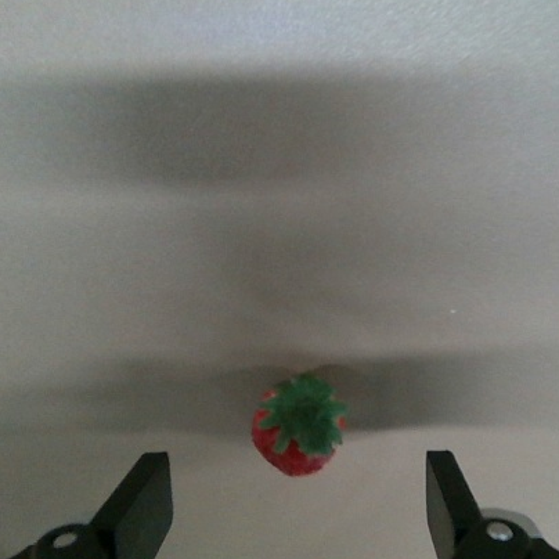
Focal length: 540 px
Input: Let's figure out how wide the strawberry at pixel <298, 424> is. Roughly is fine.
Output: ~32 millimeters
Input: What's the depth of the strawberry at pixel <298, 424> in this frame? Roughly is fine.
Output: ~180 millimeters
